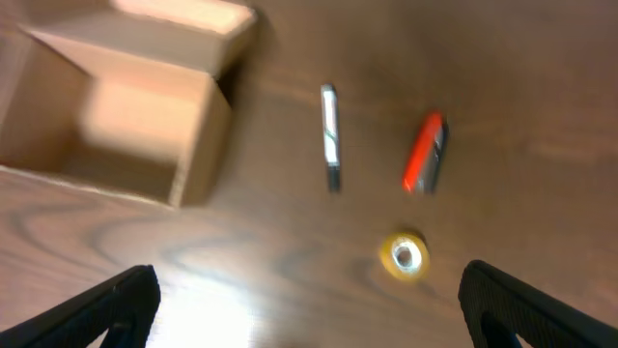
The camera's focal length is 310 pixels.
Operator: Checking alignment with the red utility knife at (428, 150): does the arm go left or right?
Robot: With respect to the fingers, the red utility knife at (428, 150) is located on the right.
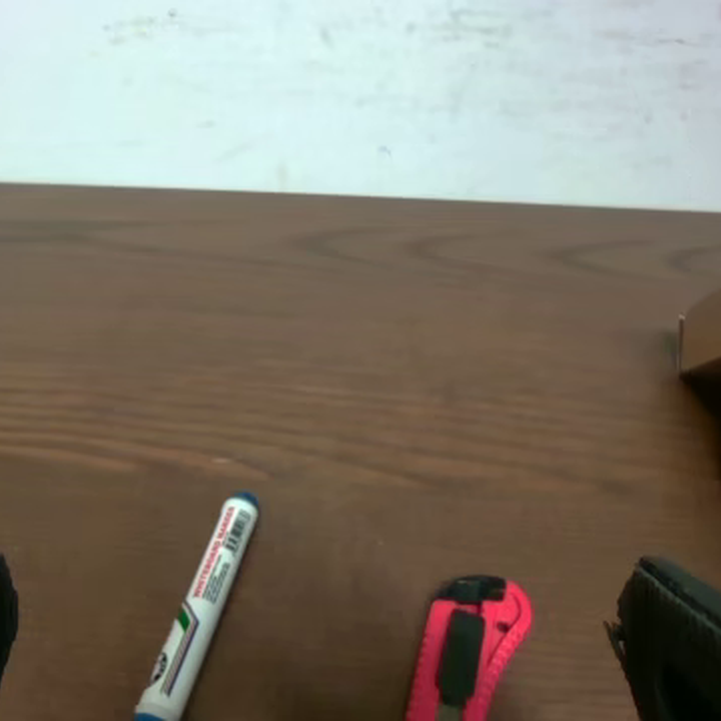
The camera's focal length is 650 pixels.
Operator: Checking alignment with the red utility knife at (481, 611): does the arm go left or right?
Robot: With respect to the fingers, the red utility knife at (481, 611) is located on the right.
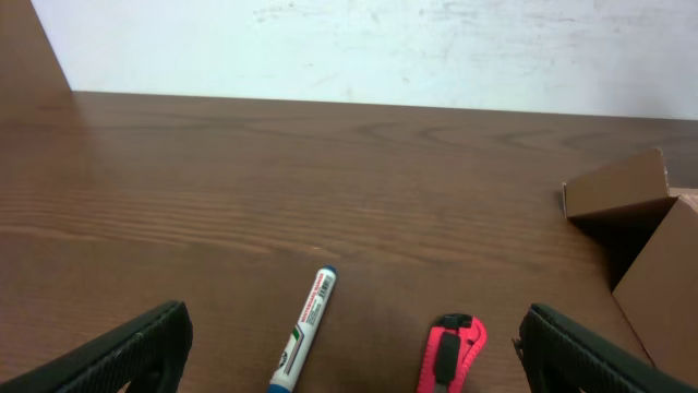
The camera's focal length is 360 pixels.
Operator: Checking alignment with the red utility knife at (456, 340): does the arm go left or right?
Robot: With respect to the fingers, the red utility knife at (456, 340) is located on the right.
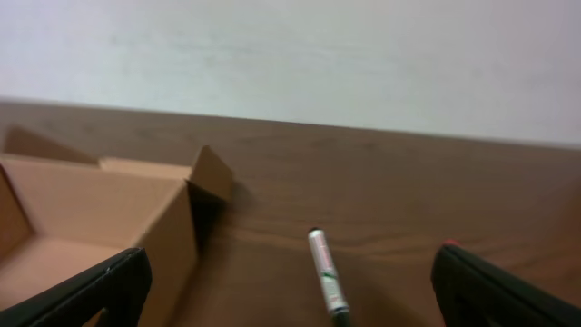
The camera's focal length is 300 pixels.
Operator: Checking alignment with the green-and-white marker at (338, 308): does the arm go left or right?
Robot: With respect to the fingers, the green-and-white marker at (338, 308) is located on the right.
